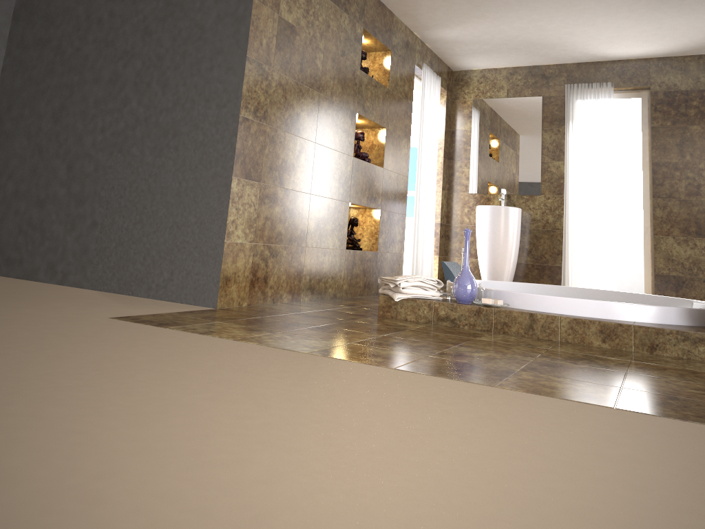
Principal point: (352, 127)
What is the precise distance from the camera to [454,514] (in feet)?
2.95

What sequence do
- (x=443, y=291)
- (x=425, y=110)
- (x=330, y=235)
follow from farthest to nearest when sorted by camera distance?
1. (x=425, y=110)
2. (x=330, y=235)
3. (x=443, y=291)

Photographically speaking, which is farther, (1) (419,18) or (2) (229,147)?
(1) (419,18)

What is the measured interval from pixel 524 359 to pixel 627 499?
1371 mm

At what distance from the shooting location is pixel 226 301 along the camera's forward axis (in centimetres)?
326

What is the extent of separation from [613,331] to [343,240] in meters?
2.09

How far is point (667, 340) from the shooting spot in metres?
2.77

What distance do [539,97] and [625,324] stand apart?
390 centimetres

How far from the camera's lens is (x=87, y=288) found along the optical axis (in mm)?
3660

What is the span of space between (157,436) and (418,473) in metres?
0.50

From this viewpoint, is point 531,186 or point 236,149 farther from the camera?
point 531,186

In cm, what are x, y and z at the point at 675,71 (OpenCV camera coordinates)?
(321, -55, 592)

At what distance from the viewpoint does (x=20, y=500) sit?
0.83m

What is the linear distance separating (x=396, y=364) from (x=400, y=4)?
3724 millimetres

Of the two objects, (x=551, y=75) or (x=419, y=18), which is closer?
(x=419, y=18)

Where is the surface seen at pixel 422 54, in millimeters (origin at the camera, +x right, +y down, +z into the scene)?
(715, -752, 6088)

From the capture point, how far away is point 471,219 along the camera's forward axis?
6537mm

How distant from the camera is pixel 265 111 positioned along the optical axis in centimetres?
363

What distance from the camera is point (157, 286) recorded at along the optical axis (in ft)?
11.2

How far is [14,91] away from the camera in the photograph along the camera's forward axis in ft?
14.5

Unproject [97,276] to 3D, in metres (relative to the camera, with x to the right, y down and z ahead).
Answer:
(-1.56, 0.91, 3.64)

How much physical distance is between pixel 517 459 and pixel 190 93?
2.90 meters

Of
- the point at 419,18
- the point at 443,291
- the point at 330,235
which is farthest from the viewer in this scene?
the point at 419,18
